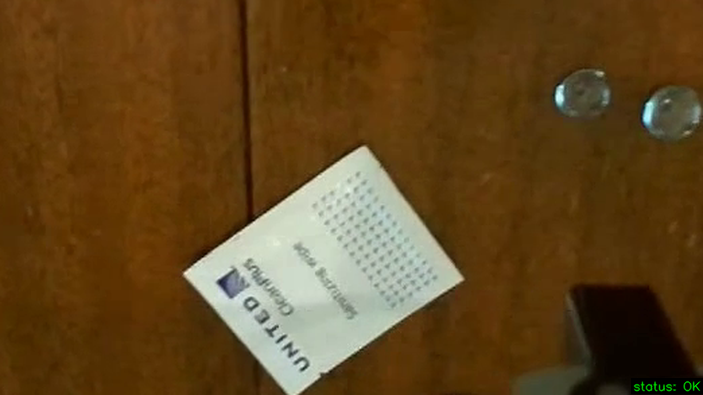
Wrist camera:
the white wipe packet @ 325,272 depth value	14.1 inches
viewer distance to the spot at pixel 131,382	14.7 inches
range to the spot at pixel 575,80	13.4 inches
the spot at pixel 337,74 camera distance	13.4 inches
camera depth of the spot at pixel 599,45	13.4 inches
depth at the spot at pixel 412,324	14.5 inches
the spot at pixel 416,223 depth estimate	14.0 inches
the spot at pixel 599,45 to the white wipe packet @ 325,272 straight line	5.0 inches
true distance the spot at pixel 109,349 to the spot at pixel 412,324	4.4 inches
